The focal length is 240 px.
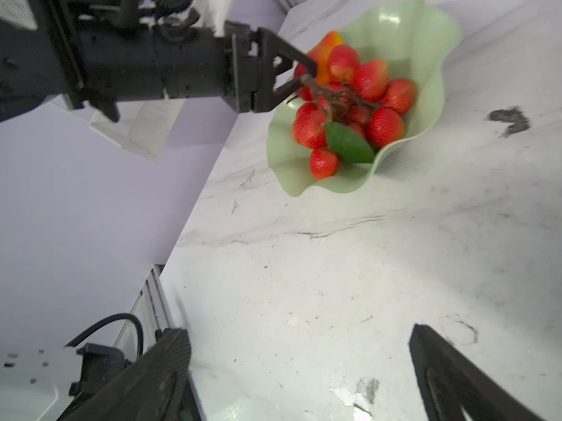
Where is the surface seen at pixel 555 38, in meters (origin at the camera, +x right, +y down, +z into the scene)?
(0.233, -0.136, 0.180)

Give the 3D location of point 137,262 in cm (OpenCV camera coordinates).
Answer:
(-35.5, 12.2, 62.1)

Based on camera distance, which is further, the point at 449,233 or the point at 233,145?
the point at 233,145

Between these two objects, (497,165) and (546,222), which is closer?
(546,222)

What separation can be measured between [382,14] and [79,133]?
0.557 meters

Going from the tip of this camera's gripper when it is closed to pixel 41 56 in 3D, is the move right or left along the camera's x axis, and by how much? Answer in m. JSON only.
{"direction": "left", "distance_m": 0.161}

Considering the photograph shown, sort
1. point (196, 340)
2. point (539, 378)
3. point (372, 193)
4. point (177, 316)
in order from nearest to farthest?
point (539, 378) < point (372, 193) < point (196, 340) < point (177, 316)

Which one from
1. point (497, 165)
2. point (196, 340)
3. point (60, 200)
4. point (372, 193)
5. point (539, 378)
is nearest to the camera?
point (539, 378)

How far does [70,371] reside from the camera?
0.291 metres

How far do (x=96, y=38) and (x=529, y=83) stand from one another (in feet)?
1.141

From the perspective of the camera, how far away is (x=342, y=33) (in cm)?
29.6

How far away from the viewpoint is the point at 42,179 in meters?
0.478

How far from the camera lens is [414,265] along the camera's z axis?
0.676 ft

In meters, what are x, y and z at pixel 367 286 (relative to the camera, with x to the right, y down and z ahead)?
(0.086, 0.070, 0.230)

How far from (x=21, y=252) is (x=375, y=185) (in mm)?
665

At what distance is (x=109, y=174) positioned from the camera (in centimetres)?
53.1

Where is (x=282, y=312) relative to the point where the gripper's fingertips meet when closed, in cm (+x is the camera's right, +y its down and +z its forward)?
(-0.3, 6.9, 20.1)

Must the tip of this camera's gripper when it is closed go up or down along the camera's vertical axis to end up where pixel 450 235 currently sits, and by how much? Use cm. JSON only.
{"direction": "up", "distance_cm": 2.8}

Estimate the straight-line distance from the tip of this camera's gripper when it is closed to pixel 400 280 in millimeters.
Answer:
156

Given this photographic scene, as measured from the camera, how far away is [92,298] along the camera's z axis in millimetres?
596

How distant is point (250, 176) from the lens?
0.452 meters

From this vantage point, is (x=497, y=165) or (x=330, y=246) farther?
(x=330, y=246)

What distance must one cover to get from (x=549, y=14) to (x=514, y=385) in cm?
28.4

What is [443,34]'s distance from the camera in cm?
19.3

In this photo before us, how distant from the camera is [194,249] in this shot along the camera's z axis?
518mm

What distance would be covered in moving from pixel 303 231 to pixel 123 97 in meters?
0.227

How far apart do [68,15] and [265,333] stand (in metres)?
0.329
